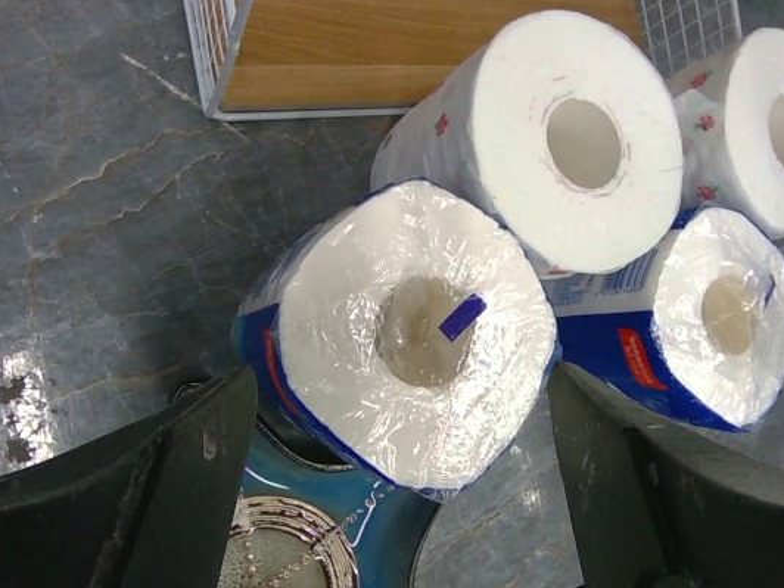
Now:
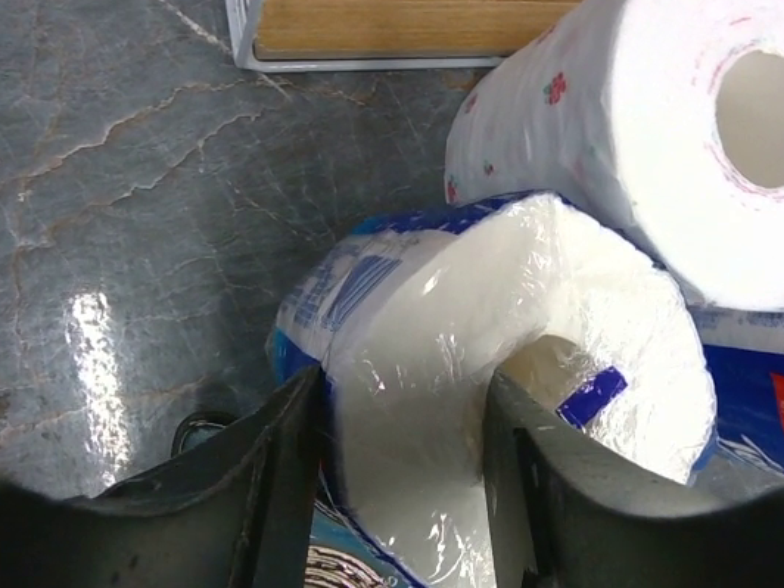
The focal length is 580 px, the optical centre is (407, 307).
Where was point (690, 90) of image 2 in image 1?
[528, 124]
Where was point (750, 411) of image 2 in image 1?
[609, 362]
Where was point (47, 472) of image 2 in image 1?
[56, 441]
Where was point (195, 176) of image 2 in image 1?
[173, 201]
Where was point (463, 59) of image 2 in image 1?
[381, 109]
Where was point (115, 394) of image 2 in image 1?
[112, 376]
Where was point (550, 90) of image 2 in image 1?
[438, 126]
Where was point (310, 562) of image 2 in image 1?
[276, 511]
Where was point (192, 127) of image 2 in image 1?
[170, 163]
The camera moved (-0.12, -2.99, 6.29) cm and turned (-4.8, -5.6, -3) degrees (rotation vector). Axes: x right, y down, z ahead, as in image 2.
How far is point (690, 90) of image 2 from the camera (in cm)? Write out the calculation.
Match in image 1: (528, 124)
Lens distortion: small
Corrected for the turn = (528, 124) rotated by (4.8, 5.6, 3) degrees = (605, 72)
Disparity in x = 605 - 690 = -85 px
Pixels from centre = 605 - 407 = 198 px
Depth = (focal length * move right - pixels from centre * move ahead) / disparity = (580 * (-0.12) - 198 * 6.29) / (-85) = (-69.6 - 1245.42) / (-85) = -1315.02 / (-85) = 15.5 cm
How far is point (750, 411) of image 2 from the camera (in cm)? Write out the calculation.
Match in image 1: (609, 362)
Lens distortion: small
Corrected for the turn = (609, 362) rotated by (4.8, 5.6, 3) degrees = (672, 327)
Disparity in y = 327 - 411 = -84 px
Pixels from centre = 327 - 307 = 20 px
Depth = (focal length * move down - pixels from centre * move ahead) / disparity = (580 * (-2.99) - 20 * 6.29) / (-84) = (-1734.2 - 125.8) / (-84) = -1860 / (-84) = 22.1 cm
